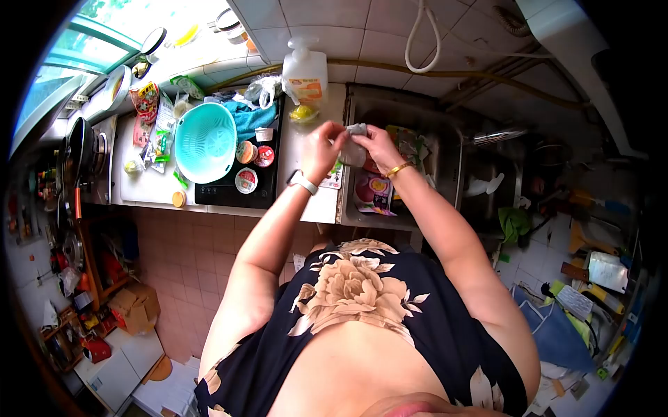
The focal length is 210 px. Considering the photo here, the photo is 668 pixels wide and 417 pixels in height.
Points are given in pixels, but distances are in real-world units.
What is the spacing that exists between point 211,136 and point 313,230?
3.306ft

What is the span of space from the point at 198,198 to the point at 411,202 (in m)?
0.637

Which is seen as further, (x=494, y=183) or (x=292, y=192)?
(x=494, y=183)

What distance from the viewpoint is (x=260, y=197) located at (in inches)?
23.66

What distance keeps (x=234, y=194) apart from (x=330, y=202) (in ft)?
0.982

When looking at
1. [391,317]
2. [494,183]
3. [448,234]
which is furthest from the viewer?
[494,183]

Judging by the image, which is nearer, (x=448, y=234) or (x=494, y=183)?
(x=448, y=234)

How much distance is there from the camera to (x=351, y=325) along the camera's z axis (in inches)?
9.48

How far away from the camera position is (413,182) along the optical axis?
0.384 m

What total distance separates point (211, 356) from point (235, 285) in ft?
0.447

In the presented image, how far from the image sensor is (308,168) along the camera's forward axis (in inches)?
15.95

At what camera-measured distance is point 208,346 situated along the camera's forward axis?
0.204 m

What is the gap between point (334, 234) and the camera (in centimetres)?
134.4

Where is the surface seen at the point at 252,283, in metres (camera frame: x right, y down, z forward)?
(-0.126, 0.100, 0.316)

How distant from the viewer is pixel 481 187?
1.958 ft

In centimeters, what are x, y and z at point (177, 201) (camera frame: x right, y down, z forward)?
(-55.1, -6.7, 61.4)

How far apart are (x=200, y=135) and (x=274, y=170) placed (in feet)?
0.924

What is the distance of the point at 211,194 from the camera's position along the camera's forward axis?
604 mm

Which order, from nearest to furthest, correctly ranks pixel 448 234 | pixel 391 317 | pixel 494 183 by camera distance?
pixel 391 317
pixel 448 234
pixel 494 183

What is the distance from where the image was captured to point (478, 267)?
0.935 feet

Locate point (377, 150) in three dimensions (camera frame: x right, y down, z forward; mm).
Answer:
(92, -141, 405)

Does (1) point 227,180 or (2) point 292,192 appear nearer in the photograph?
(2) point 292,192

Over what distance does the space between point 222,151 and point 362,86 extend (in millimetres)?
478
